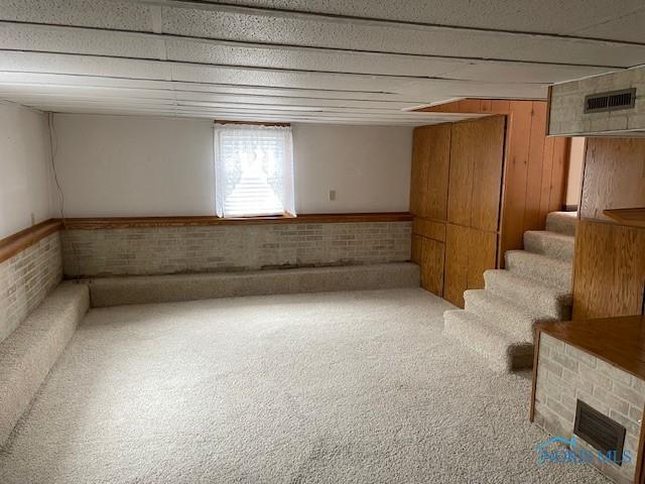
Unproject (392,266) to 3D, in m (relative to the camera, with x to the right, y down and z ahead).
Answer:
(0.90, 0.32, 5.89)

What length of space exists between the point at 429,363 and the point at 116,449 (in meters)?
2.24

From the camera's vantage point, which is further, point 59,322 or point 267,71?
point 59,322

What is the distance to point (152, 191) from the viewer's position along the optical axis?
5.27 metres

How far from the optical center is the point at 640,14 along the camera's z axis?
148cm

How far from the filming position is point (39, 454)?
2408mm

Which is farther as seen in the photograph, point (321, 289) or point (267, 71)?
point (321, 289)

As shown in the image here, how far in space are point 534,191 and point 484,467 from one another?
2.79m

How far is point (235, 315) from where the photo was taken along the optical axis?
4.74 metres

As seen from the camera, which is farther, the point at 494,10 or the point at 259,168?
the point at 259,168

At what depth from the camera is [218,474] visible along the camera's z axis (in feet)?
7.49

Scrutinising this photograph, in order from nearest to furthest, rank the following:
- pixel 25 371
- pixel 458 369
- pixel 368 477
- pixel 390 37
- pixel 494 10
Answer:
pixel 494 10
pixel 390 37
pixel 368 477
pixel 25 371
pixel 458 369

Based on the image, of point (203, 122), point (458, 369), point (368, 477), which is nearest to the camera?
point (368, 477)

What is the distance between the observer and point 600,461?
2.31 m

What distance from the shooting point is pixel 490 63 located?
2.15 metres

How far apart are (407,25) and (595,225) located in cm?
227

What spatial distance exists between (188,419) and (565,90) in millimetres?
2953

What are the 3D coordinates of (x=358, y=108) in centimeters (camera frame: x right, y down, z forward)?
(31, -115, 398)

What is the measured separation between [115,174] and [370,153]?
9.99 feet

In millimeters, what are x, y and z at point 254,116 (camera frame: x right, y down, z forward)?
(-713, -1314, 4828)

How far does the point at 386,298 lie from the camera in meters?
5.38

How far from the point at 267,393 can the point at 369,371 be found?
2.62ft

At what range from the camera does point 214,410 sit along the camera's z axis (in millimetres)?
2879
